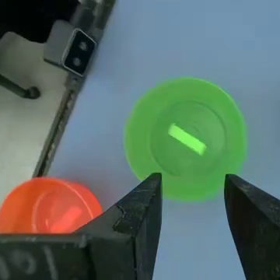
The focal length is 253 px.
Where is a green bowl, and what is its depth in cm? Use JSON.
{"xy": [186, 176], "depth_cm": 27.3}
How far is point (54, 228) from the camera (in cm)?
29.9
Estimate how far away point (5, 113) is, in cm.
122.9
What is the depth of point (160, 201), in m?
0.10
